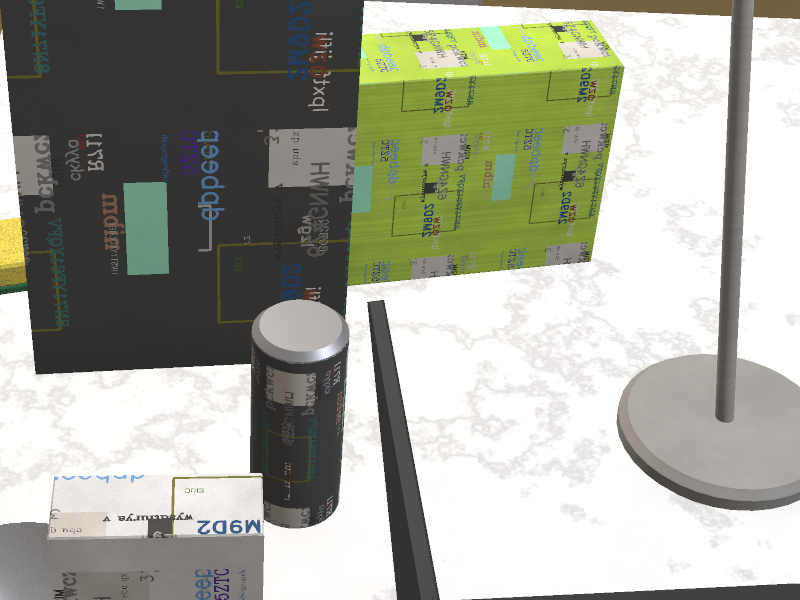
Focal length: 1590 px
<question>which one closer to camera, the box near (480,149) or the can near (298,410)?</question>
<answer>the can</answer>
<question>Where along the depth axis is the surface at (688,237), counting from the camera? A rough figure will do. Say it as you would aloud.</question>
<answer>one hundred nineteen centimetres</answer>
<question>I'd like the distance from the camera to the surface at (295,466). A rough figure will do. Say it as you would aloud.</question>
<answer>eighty-nine centimetres</answer>
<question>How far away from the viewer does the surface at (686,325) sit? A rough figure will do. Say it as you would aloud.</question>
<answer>one hundred ten centimetres</answer>
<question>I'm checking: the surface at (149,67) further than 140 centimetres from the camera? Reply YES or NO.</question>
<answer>NO</answer>
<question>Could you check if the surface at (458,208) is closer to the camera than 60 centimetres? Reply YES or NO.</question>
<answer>NO</answer>
